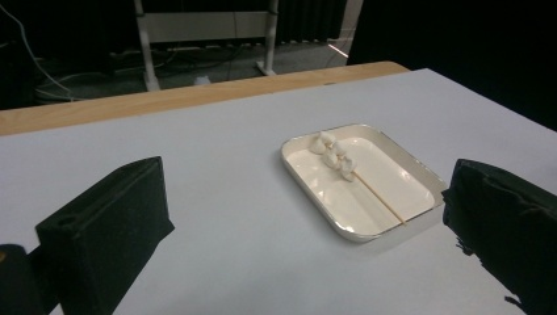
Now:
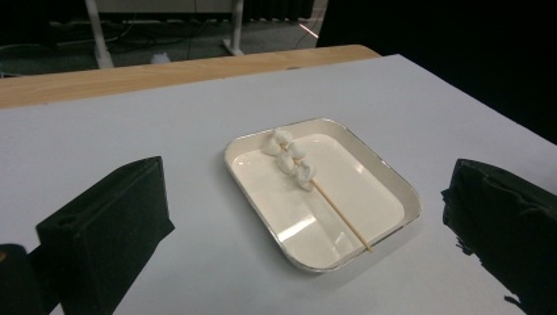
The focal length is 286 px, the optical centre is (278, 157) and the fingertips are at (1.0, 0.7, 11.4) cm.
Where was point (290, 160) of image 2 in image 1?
[335, 156]
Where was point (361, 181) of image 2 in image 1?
[396, 175]
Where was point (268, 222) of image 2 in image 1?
[321, 201]
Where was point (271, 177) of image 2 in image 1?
[319, 171]
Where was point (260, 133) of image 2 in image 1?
[308, 135]
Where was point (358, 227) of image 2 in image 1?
[395, 208]
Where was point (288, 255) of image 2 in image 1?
[338, 228]
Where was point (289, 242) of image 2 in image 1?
[338, 218]
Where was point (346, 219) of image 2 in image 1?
[385, 202]
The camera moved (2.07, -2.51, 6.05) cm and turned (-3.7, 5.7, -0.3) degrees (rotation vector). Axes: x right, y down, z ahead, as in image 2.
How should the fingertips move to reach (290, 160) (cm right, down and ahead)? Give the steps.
Same point in image 1: (335, 156)
Lens distortion: small
With the camera's turn undone = (335, 156) rotated by (3.7, -5.7, 0.3) degrees = (306, 138)
Parallax in y = 138 - 160 = -22 px
Pixels from centre = 138 - 157 = -19 px
Depth = (focal length × move down - pixels from centre × move ahead) / parallax = (286 × (-2.51) - (-19) × 6.05) / (-22) = (-717.86 - (-114.95)) / (-22) = -602.91 / (-22) = 27.4 cm
Right of the camera = (x - centre x) × depth / focal length = (290 - 278) × 27.4 / 286 = 1.1 cm
Down from the camera = (y - centre y) × depth / focal length = (160 - 157) × 27.4 / 286 = 0.3 cm
From the fingertips = (right, down, depth) - fingertips = (1.1, 0.3, 27.4) - (1.0, 0.7, 11.4) = (0.1, -0.4, 16.0) cm
Is that point where the fingertips would close? no
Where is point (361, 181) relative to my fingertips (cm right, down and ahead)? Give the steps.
Same point in image 1: (396, 175)
Lens distortion: small
With the camera's turn undone = (396, 175) rotated by (3.7, -5.7, 0.3) degrees = (364, 157)
Parallax in y = 157 - 181 = -24 px
Pixels from centre = 157 - 157 = 0 px
Depth = (focal length × move down - pixels from centre × move ahead) / parallax = (286 × (-2.51) - 0 × 6.05) / (-24) = (-717.86 - 0) / (-24) = -717.86 / (-24) = 29.9 cm
Right of the camera = (x - centre x) × depth / focal length = (361 - 278) × 29.9 / 286 = 8.7 cm
Down from the camera = (y - centre y) × depth / focal length = (181 - 157) × 29.9 / 286 = 2.5 cm
From the fingertips = (right, down, depth) - fingertips = (8.7, 2.5, 29.9) - (1.0, 0.7, 11.4) = (7.7, 1.8, 18.5) cm
Is that point where the fingertips would close? no
